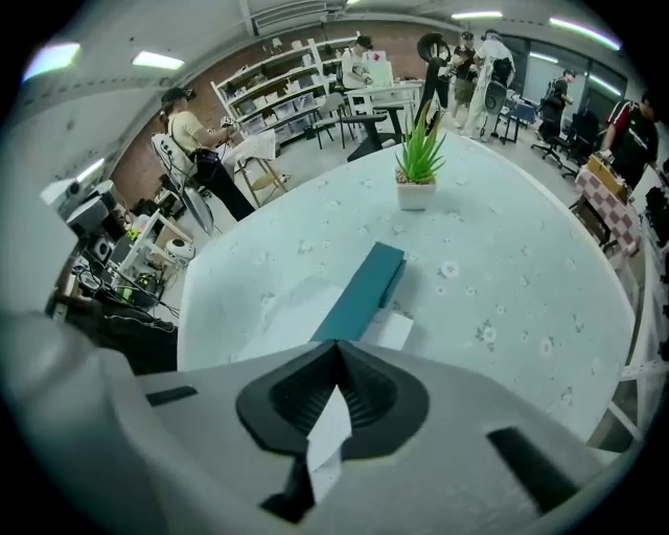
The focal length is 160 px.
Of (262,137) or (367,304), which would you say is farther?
(262,137)

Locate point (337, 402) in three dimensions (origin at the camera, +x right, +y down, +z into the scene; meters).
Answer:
(0.001, 0.133, 0.119)

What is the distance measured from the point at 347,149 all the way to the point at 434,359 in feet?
8.52

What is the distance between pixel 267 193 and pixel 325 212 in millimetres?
2122

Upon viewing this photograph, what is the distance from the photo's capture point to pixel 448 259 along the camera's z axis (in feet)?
0.51

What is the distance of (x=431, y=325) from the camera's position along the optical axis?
0.13 m

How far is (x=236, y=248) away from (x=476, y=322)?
1.242 feet

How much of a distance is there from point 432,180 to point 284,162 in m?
2.99

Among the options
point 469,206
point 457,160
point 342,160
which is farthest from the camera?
point 342,160

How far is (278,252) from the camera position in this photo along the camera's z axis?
0.24m

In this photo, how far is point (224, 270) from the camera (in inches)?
10.20

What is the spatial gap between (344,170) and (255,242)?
23.2cm

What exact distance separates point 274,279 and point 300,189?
20.8 cm

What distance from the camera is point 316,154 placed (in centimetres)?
224.5

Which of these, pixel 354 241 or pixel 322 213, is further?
pixel 322 213

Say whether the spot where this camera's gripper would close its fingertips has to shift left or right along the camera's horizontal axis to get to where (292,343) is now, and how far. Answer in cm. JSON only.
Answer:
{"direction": "left", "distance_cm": 4.2}

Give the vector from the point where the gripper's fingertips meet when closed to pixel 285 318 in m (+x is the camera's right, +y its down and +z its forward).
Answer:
(-0.053, 0.015, 0.072)

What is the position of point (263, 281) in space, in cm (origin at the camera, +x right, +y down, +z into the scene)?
(-10.5, 2.9, 21.6)

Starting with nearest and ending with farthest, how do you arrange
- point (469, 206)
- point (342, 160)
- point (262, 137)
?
point (469, 206)
point (262, 137)
point (342, 160)

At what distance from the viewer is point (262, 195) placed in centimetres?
195.6

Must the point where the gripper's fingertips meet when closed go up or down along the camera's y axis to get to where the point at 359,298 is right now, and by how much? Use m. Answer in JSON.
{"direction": "up", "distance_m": 0.023}

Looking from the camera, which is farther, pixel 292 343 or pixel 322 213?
pixel 322 213

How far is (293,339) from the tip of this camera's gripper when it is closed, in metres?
0.08

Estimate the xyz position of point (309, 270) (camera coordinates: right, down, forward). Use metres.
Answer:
(-0.034, 0.011, 0.203)

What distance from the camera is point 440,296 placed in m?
0.14

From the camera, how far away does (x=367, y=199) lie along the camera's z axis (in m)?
0.24

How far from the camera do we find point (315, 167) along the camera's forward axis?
78.53 inches
